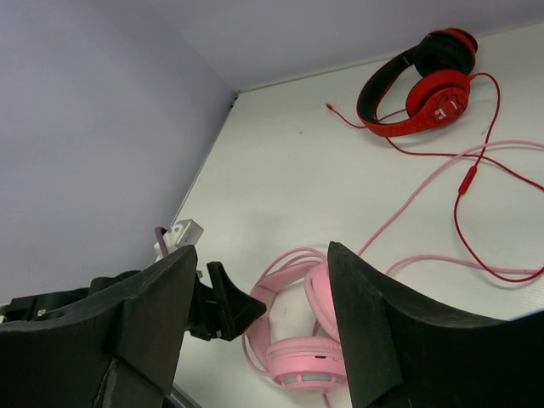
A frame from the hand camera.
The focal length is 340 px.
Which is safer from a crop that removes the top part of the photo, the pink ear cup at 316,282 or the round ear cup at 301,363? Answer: The round ear cup.
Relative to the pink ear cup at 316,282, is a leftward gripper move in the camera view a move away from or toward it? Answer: Away from.
